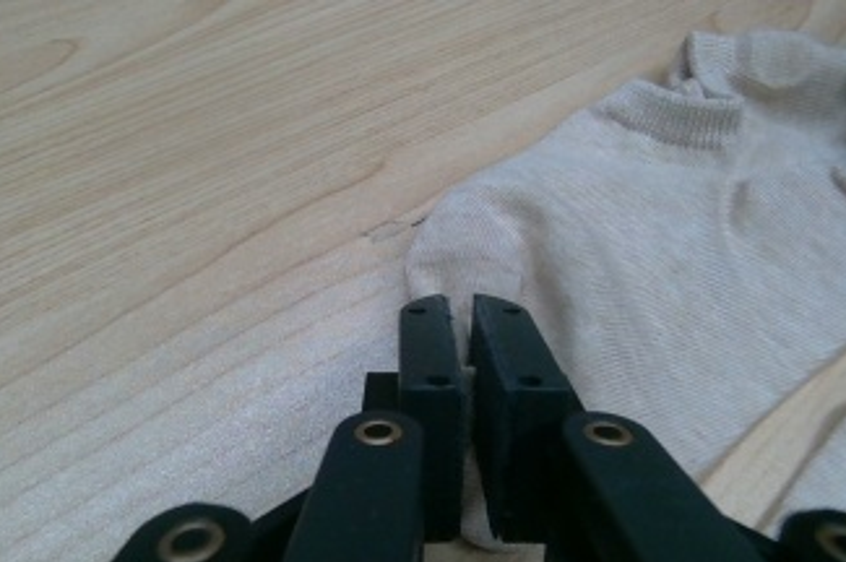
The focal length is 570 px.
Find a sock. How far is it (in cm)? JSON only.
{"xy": [704, 232], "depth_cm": 12.3}
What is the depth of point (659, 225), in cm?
12.2
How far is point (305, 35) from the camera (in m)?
0.176
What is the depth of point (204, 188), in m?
0.140
